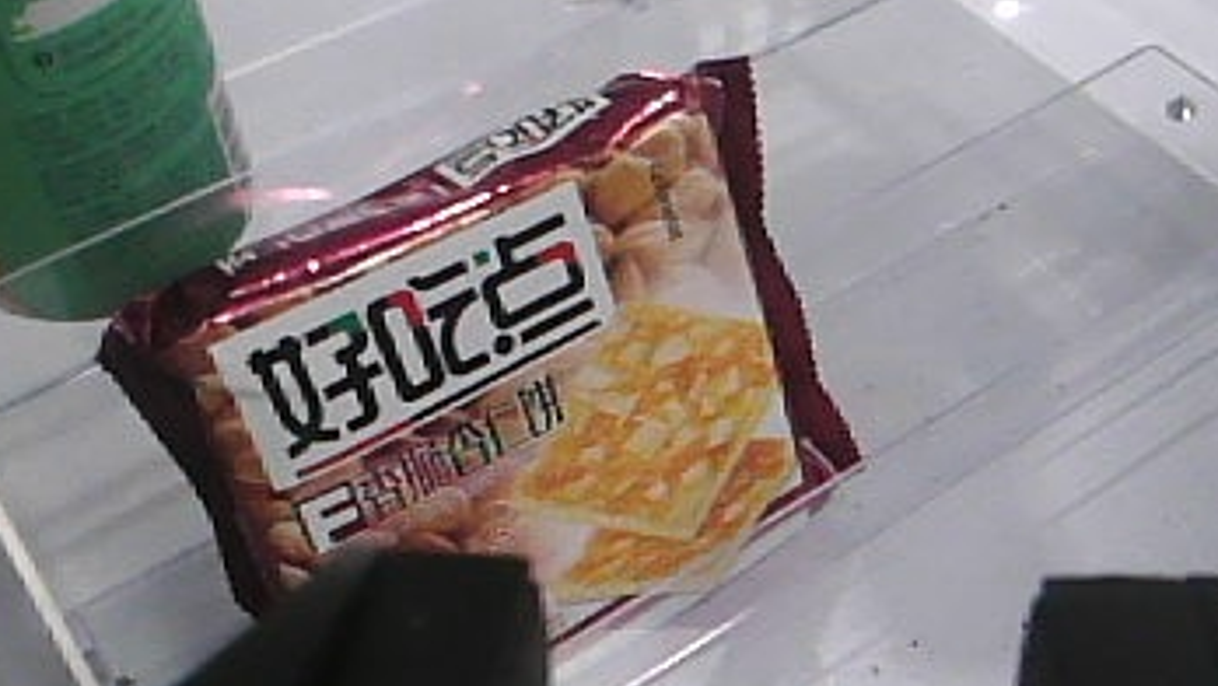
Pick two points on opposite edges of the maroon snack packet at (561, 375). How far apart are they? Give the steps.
True size ≈ 13.7 cm
Edge pixels: (219, 536), (786, 270)
Size in the image = √((786 - 219)² + (536 - 270)²) = 626 px
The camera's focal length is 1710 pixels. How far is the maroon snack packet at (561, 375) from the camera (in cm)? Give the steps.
Distance = focal length × true size / size in the image = 1710 × 13.7 / 626 = 37.4 cm
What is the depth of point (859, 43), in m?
0.59
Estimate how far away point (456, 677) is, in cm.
10.0
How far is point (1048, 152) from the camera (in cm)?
54.7
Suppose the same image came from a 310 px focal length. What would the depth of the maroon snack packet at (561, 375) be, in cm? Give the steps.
Distance = focal length × true size / size in the image = 310 × 13.7 / 626 = 6.8 cm
